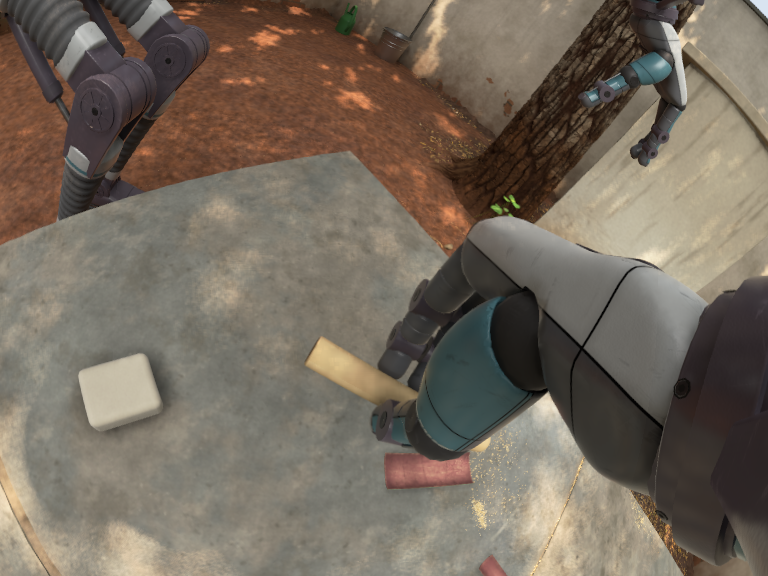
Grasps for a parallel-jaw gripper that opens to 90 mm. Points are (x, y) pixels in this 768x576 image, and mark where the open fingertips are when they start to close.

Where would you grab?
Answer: [[112, 356], [135, 437]]

